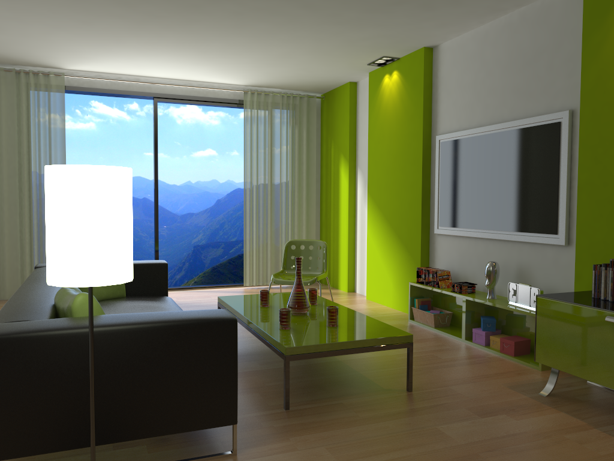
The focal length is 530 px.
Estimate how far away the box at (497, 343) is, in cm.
410.7
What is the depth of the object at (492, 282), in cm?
422.6
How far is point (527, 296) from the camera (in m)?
3.848
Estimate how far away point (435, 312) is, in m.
4.854
